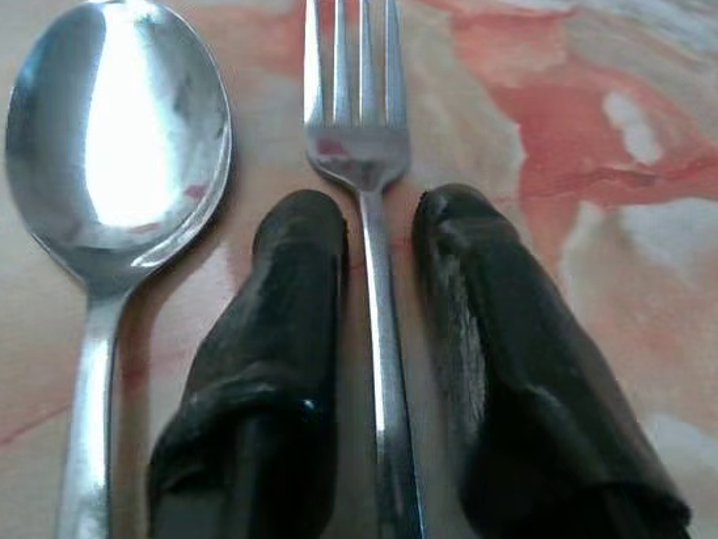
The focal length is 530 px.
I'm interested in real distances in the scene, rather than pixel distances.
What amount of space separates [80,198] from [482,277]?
76 millimetres

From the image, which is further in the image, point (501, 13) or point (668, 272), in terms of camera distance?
point (501, 13)

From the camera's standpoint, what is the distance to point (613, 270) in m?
0.12

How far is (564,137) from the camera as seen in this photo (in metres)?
0.13

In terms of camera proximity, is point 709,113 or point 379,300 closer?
point 379,300

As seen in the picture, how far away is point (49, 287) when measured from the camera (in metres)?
0.09

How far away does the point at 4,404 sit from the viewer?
0.08m

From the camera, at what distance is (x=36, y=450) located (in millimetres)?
78

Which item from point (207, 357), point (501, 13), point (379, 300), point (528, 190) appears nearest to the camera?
point (207, 357)

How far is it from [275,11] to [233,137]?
0.171 ft

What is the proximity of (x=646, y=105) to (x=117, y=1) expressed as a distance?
0.454 feet

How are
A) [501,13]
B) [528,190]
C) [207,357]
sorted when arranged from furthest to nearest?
[501,13] → [528,190] → [207,357]

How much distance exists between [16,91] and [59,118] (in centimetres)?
1.1

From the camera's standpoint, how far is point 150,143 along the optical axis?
0.341ft

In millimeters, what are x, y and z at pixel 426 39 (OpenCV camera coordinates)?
(18, -62, 143)

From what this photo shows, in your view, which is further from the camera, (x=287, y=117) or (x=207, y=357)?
(x=287, y=117)

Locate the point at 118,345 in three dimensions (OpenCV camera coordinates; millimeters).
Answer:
(-41, 13, 89)

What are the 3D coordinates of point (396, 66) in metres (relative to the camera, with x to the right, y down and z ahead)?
(0.010, -0.054, 0.142)

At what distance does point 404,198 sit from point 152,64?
0.06 metres

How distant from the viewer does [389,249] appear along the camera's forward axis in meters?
0.10

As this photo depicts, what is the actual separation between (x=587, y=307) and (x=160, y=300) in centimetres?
8.6

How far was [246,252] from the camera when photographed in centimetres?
10.1

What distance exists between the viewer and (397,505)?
0.239 feet
